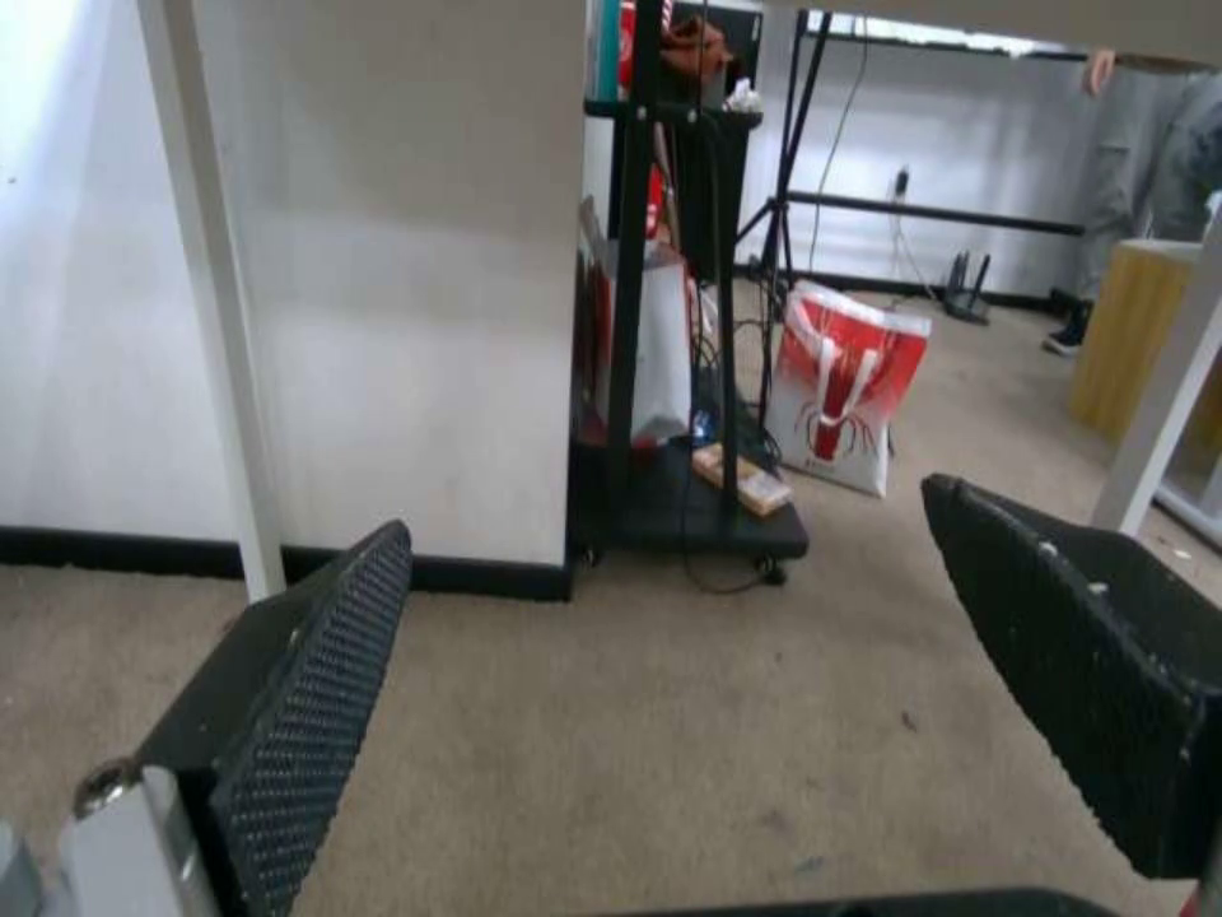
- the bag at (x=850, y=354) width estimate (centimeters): 25.7
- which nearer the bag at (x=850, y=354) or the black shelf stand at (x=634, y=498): black shelf stand
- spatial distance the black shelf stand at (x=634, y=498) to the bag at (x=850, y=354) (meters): 0.544
